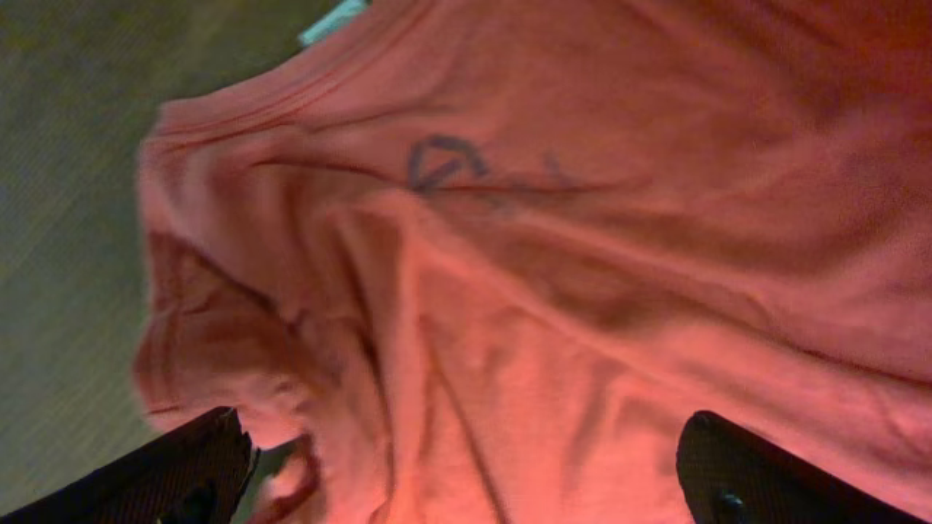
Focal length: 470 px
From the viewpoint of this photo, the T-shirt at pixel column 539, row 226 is 0.21 m away.
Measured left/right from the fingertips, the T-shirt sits 0.03 m right.
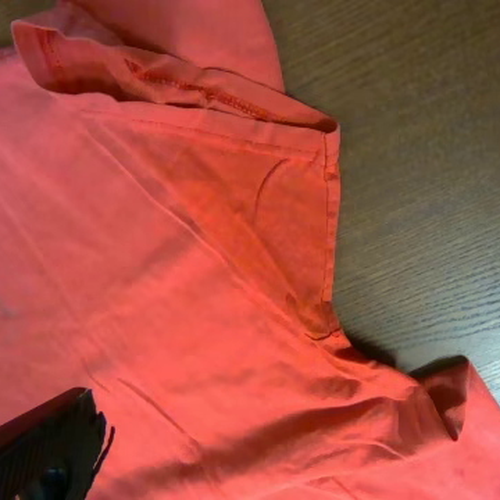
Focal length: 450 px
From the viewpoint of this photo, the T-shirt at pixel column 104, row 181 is 0.27 m away.
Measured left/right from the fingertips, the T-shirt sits 0.12 m left.
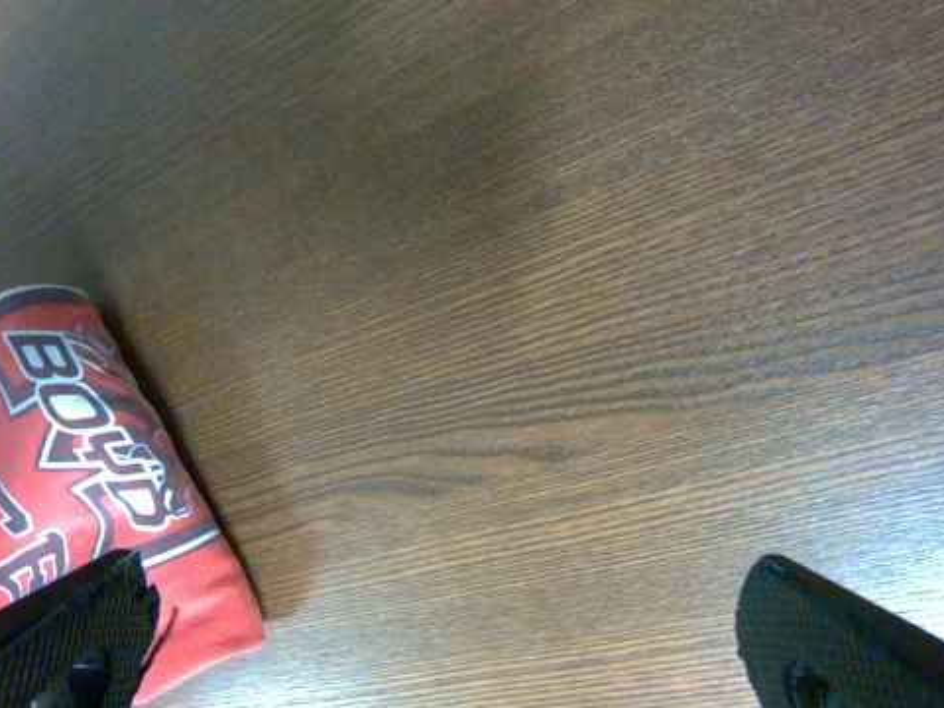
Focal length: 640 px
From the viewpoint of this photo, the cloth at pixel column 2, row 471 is 0.26 m away.
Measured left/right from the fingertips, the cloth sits 0.18 m left.
